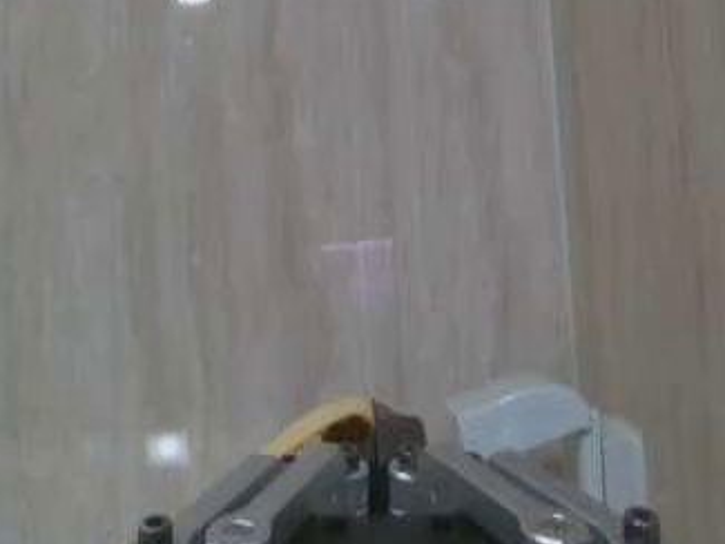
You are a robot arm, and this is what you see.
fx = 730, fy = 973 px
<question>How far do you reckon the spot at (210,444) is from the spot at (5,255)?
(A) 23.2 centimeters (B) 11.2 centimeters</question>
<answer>(A) 23.2 centimeters</answer>
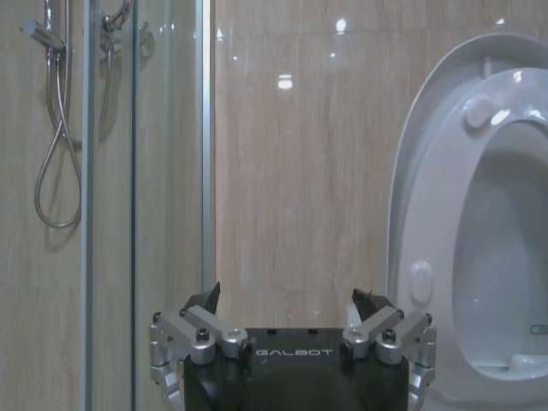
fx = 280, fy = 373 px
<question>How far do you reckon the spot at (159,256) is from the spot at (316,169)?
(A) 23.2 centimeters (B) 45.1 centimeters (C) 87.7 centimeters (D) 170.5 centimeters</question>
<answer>(B) 45.1 centimeters</answer>
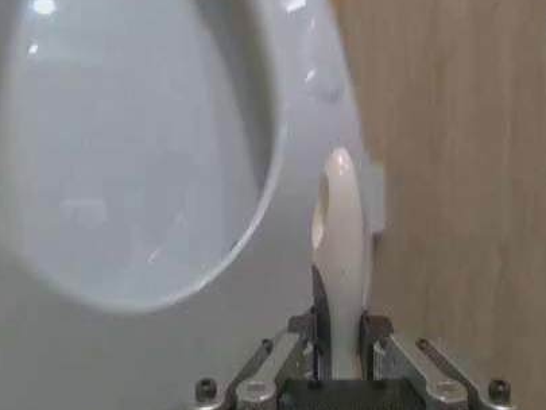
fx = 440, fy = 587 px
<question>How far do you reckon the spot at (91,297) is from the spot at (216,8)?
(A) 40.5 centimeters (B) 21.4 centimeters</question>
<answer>(B) 21.4 centimeters</answer>
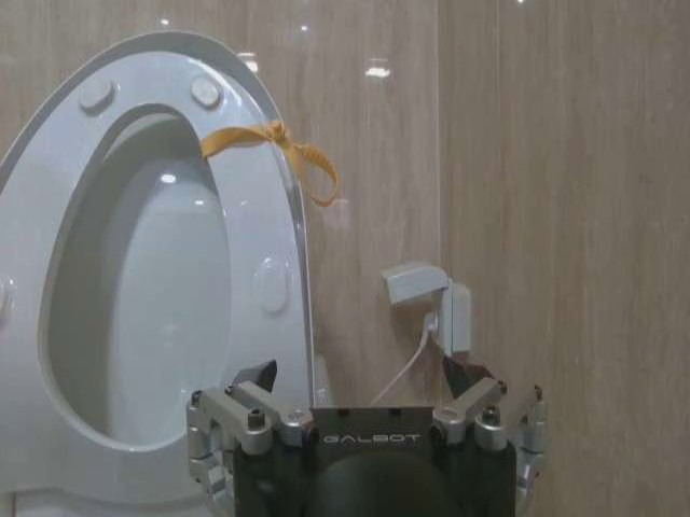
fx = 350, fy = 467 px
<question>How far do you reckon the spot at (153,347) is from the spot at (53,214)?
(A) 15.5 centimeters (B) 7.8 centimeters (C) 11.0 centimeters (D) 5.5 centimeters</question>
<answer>(A) 15.5 centimeters</answer>
